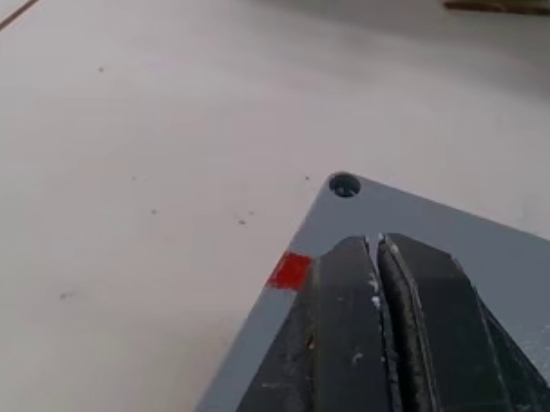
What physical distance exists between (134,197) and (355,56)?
10.9 centimetres

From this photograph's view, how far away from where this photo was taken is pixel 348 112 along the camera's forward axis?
261 mm

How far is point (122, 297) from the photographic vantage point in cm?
20.5

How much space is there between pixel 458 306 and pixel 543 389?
1.2 centimetres

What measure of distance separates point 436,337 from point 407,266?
0.043 feet

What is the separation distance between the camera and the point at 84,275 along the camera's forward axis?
8.25 inches

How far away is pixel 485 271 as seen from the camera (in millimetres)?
150

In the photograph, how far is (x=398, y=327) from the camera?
0.243ft

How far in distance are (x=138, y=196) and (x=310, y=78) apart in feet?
0.276

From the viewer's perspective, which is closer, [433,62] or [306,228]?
[306,228]

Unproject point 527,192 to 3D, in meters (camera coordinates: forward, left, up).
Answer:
(0.239, -0.086, 0.005)

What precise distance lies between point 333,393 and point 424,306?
0.015m

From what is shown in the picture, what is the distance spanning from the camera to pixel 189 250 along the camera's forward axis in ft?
0.712

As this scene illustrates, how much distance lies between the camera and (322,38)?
0.290m

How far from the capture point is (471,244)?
155 millimetres

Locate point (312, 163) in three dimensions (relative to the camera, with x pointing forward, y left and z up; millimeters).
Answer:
(244, -13, 15)

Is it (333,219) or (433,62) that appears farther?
(433,62)

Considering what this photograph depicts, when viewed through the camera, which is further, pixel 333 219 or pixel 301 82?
pixel 301 82

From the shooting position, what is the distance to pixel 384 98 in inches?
10.54

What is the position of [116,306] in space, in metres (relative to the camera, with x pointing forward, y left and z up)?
(0.203, 0.044, -0.028)
